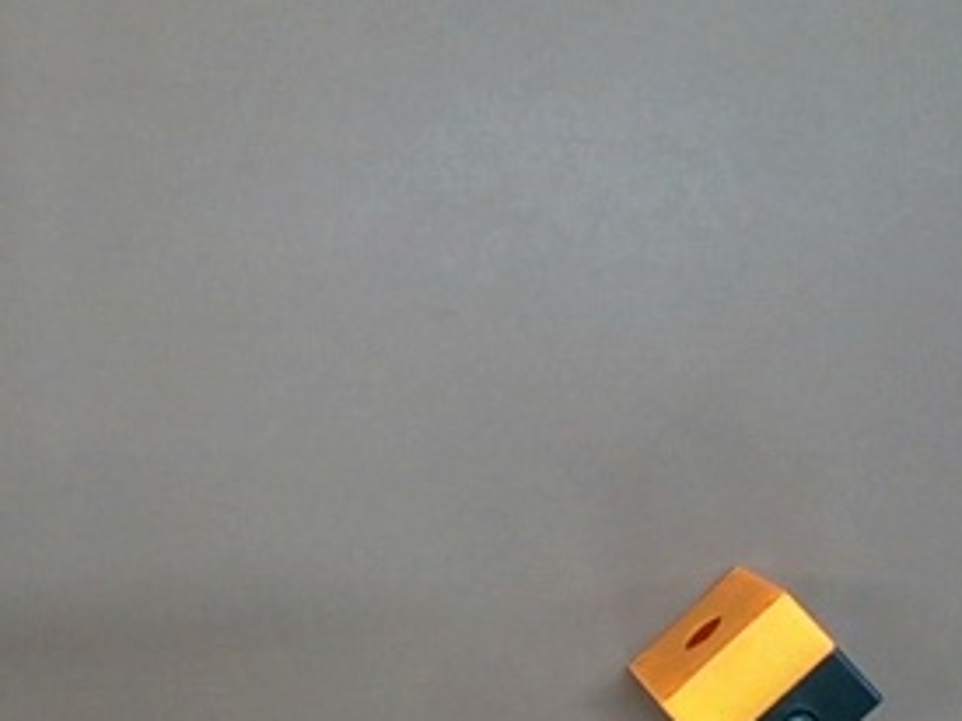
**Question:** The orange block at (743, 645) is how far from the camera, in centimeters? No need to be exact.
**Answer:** 58 cm

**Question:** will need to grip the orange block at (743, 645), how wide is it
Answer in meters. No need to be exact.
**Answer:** 0.07 m

